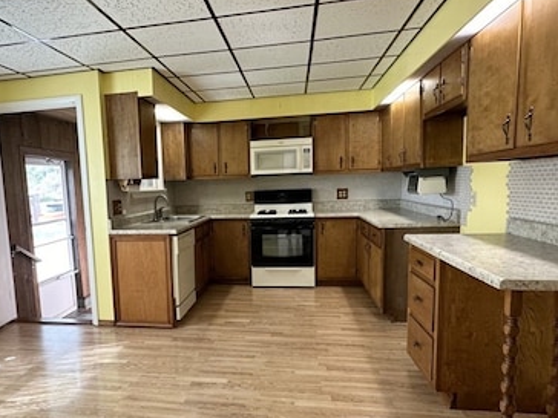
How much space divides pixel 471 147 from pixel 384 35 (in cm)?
117

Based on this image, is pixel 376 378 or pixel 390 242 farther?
pixel 390 242

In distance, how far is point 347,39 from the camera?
3058 mm

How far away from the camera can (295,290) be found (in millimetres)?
4732

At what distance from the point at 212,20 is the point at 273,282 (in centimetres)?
316

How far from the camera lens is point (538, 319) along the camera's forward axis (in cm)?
222

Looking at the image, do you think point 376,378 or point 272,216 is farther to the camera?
point 272,216

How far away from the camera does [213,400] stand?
2.24m

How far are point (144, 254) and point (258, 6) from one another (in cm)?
223

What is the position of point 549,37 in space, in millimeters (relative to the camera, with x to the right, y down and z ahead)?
(1045, -672, 1805)

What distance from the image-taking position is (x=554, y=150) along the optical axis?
5.90 ft

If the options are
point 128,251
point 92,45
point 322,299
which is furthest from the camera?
point 322,299

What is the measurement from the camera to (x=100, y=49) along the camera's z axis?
2.85m

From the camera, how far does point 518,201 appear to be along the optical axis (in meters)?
2.61

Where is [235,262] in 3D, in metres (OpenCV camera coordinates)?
(-0.61, 0.71, 4.97)

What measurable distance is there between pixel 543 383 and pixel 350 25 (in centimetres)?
241

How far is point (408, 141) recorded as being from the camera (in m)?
3.86

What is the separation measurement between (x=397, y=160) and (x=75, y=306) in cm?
452

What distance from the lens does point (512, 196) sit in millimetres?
2678

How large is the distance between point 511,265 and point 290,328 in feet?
6.97

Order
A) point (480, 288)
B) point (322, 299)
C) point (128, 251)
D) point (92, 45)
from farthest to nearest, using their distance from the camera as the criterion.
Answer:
point (322, 299), point (128, 251), point (92, 45), point (480, 288)

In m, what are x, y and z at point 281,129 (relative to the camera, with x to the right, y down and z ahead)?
(-0.03, -1.02, 5.25)
